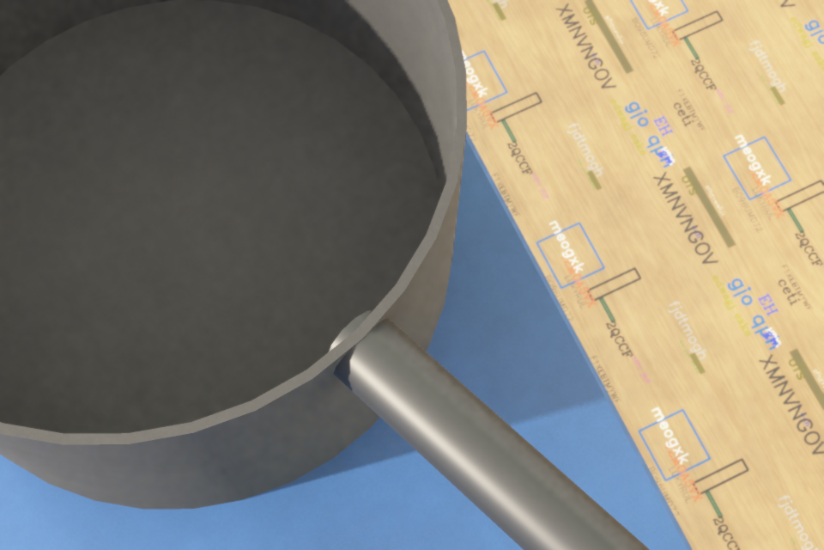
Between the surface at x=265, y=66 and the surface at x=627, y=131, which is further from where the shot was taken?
the surface at x=627, y=131
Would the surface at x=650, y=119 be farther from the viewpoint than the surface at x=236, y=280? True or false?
true
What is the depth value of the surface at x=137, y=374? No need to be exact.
Roughly 524 millimetres.
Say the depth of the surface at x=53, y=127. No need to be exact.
Roughly 554 millimetres.
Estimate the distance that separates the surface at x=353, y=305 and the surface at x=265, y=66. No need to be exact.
98 millimetres
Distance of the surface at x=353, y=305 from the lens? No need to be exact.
It's 531 millimetres away.
